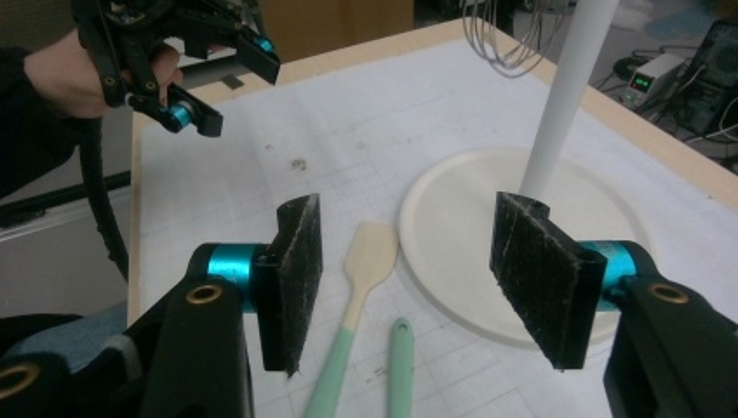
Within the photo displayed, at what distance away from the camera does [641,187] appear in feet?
1.170

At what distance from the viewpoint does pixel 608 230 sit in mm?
313

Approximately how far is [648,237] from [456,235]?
0.153 metres

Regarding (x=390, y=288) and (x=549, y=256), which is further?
(x=390, y=288)

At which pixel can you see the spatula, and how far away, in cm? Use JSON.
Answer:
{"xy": [359, 300], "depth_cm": 29.9}

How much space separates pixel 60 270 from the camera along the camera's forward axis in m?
1.151

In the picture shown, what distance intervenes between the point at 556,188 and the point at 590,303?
0.312 metres

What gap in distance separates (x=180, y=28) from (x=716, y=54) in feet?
5.308

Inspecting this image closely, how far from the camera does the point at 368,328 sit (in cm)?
28.5

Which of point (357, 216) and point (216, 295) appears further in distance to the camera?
point (357, 216)

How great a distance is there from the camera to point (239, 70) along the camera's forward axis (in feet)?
6.086

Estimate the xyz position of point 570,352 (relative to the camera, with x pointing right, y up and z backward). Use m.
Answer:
(0.040, -0.029, -0.075)

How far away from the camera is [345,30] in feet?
6.071

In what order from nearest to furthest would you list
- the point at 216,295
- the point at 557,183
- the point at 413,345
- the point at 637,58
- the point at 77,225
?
1. the point at 216,295
2. the point at 413,345
3. the point at 557,183
4. the point at 77,225
5. the point at 637,58

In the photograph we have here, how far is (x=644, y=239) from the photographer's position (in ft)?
1.001

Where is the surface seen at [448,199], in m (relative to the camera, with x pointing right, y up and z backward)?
(0.073, 0.008, -0.352)

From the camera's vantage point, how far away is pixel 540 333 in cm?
8.3

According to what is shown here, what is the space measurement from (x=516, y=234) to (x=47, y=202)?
1.705 meters
